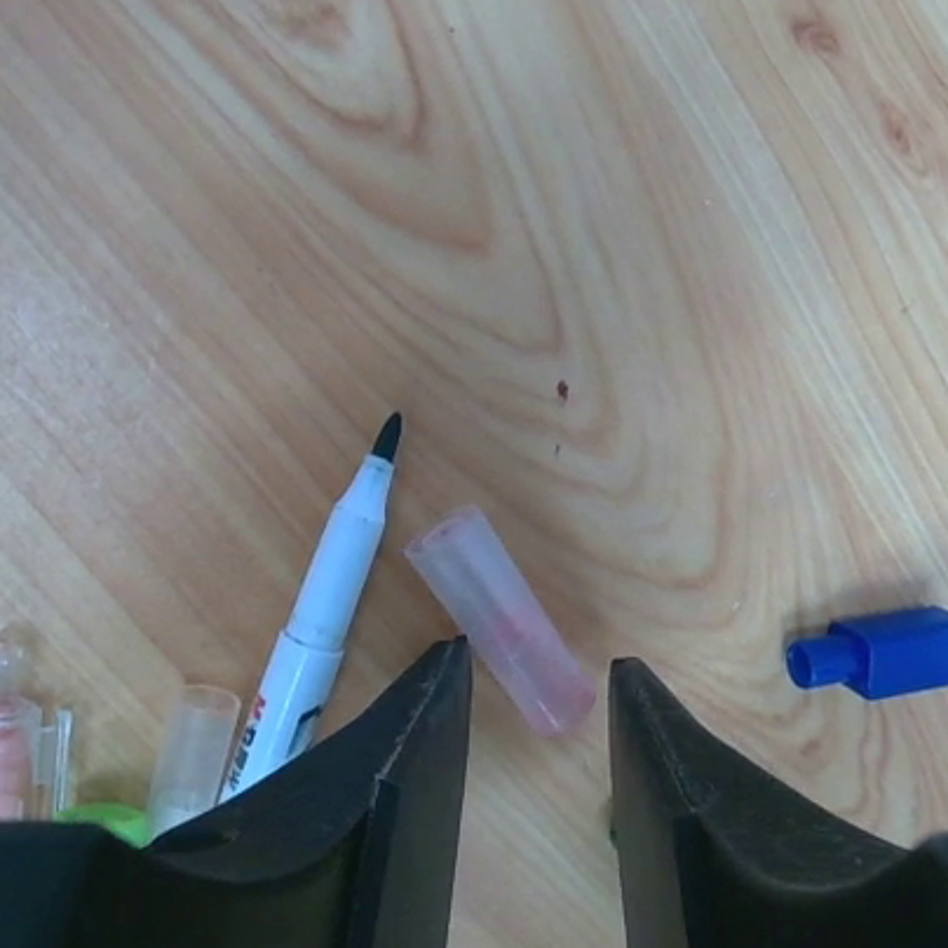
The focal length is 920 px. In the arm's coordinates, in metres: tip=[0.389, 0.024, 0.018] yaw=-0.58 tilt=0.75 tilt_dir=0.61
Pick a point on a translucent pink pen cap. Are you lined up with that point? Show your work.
Translucent pink pen cap: pixel (463, 561)
Where the gripper would land, going straight down: (525, 664)
Offset right in the picture ≈ -0.011 m
Offset up in the picture ≈ 0.018 m
Picture right, in the arm's axes = (cos(yaw), sin(yaw)) = (cos(-0.58), sin(-0.58)) = (0.836, -0.548)
Picture up, in the arm's axes = (-sin(yaw), cos(yaw)) = (0.548, 0.836)
Move = offset right · picture right + offset up · picture up = -0.011 · (0.836, -0.548) + 0.018 · (0.548, 0.836) = (0.001, 0.021) m
Target = tip + move = (0.389, 0.024) + (0.001, 0.021) = (0.390, 0.045) m
Distance to move = √(0.001² + 0.021²) = 0.021 m
Lined up (within 0.02 m)? 0.021 ≥ 0.02, so no
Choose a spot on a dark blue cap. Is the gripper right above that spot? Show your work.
Dark blue cap: pixel (916, 648)
Where the gripper would land, going straight down: (525, 664)
Offset right in the picture ≈ 0.070 m
Offset up in the picture ≈ 0.001 m
Picture right, in the arm's axes = (cos(yaw), sin(yaw)) = (cos(-0.58), sin(-0.58)) = (0.836, -0.548)
Picture up, in the arm's axes = (-sin(yaw), cos(yaw)) = (0.548, 0.836)
Move = offset right · picture right + offset up · picture up = 0.070 · (0.836, -0.548) + 0.001 · (0.548, 0.836) = (0.059, -0.038) m
Target = tip + move = (0.389, 0.024) + (0.059, -0.038) = (0.448, -0.014) m
Distance to move = √(0.059² + (-0.038)²) = 0.070 m
Lined up (within 0.02 m)? 0.070 ≥ 0.02, so no
